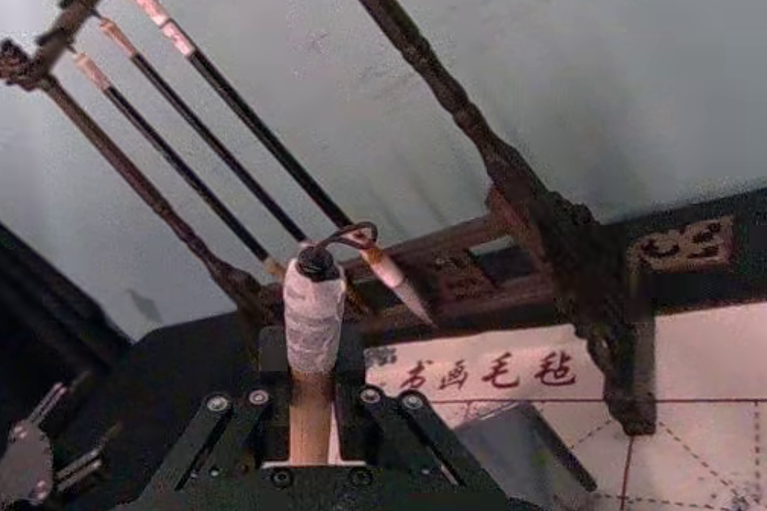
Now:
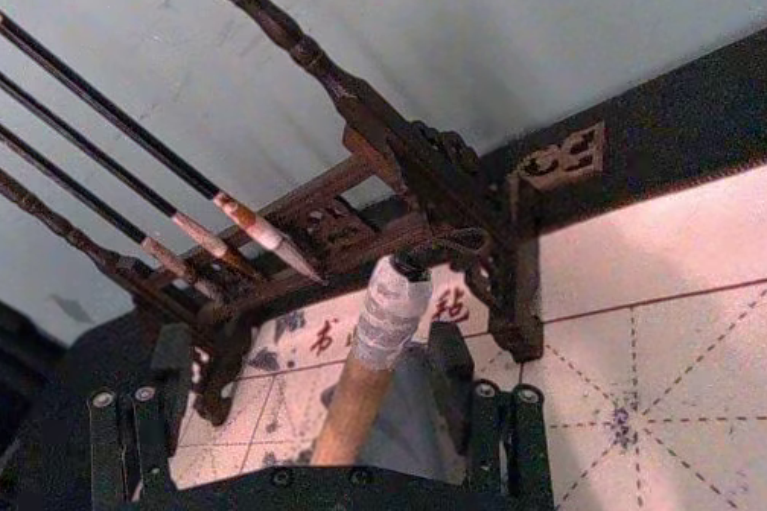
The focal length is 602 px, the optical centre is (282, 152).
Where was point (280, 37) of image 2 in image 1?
[449, 101]
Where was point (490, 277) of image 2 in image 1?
[610, 348]
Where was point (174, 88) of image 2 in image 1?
[300, 120]
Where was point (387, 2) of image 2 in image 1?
[528, 73]
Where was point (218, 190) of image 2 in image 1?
[351, 224]
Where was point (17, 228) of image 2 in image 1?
[115, 224]
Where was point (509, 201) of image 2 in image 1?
[628, 278]
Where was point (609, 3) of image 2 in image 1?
[754, 104]
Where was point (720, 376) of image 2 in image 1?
out of view
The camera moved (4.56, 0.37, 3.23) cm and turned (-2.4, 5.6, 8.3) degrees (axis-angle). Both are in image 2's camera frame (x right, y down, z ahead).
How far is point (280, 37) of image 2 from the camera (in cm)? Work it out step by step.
Same point in image 1: (449, 101)
Lens distortion: small
Corrected for the turn = (449, 101) rotated by (2.4, -5.6, -8.3) degrees = (377, 58)
Shift in x = 377 - 280 = 97 px
Pixels from centre = 377 - 282 = 95 px
Depth = (focal length * move right - pixels from centre * move ahead) / shift = (602 * 4.56 - 95 * 3.23) / 97 = (2745.12 - 306.85) / 97 = 2438.27 / 97 = 25.1 cm
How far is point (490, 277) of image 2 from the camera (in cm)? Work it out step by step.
Same point in image 1: (610, 348)
Lens distortion: small
Corrected for the turn = (610, 348) rotated by (2.4, -5.6, -8.3) degrees = (556, 270)
Shift in x = 556 - 490 = 66 px
Pixels from centre = 556 - 282 = 274 px
Depth = (focal length * move right - pixels from centre * move ahead) / shift = (602 * 4.56 - 274 * 3.23) / 66 = (2745.12 - 885.02) / 66 = 1860.1 / 66 = 28.2 cm
